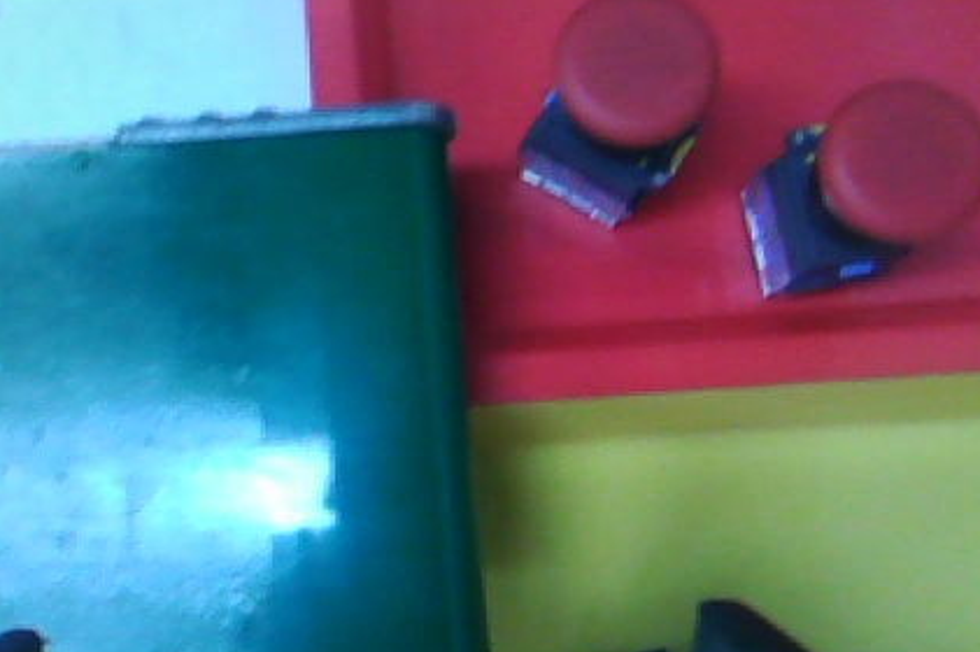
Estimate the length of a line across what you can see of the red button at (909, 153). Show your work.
Real size: about 3.7 cm
Edge pixels: (868, 236), (941, 90)
Apparent size = sqrt((941 - 868)^2 + (236 - 90)^2) = 163 px
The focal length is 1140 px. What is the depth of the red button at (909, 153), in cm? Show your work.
Distance from the camera = focal length * real size / apparent size = 1140 * 3.7 / 163 = 25.9 cm
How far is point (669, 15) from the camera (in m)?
0.268
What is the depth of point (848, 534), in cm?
33.1
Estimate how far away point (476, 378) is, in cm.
30.8
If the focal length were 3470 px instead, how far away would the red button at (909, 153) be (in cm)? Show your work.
Distance from the camera = focal length * real size / apparent size = 3470 * 3.7 / 163 = 78.8 cm
